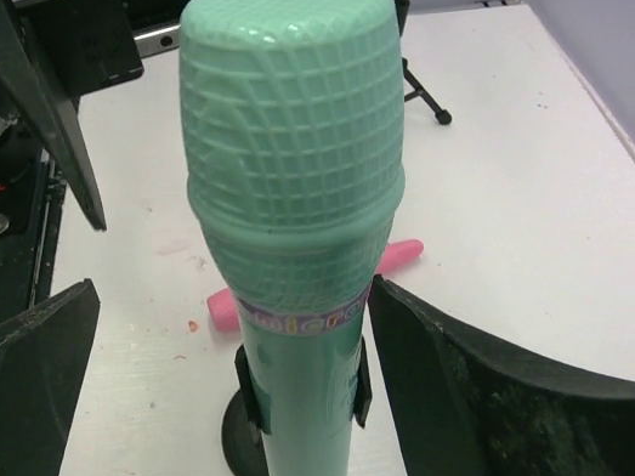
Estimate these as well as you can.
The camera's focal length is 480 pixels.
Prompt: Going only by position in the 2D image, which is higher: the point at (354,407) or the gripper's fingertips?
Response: The gripper's fingertips are higher in the 2D image.

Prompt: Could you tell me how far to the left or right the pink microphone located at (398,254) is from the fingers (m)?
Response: Roughly 0.161m right for the pink microphone located at (398,254).

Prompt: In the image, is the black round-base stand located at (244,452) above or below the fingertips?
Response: In the image, the black round-base stand located at (244,452) is below the fingertips.

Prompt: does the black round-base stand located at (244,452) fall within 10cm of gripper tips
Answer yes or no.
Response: No

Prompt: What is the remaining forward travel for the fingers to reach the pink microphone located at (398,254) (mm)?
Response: Still 220mm.

